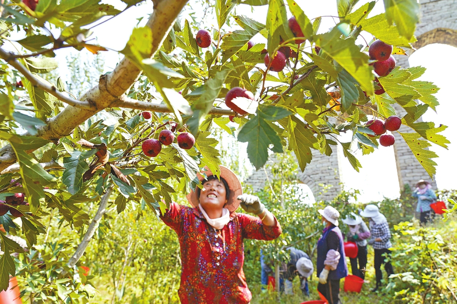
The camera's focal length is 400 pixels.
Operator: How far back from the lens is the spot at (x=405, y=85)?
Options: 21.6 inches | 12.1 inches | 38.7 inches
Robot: 38.7 inches
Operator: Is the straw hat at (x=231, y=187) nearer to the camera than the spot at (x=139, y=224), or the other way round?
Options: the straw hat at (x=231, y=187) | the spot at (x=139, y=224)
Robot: the straw hat at (x=231, y=187)
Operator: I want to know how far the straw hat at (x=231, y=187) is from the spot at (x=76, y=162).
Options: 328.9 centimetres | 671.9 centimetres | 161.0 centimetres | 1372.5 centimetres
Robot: 161.0 centimetres
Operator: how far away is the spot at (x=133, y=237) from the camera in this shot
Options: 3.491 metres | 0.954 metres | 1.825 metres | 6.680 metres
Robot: 3.491 metres
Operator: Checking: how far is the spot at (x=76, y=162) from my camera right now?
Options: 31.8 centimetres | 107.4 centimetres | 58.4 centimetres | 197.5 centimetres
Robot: 107.4 centimetres
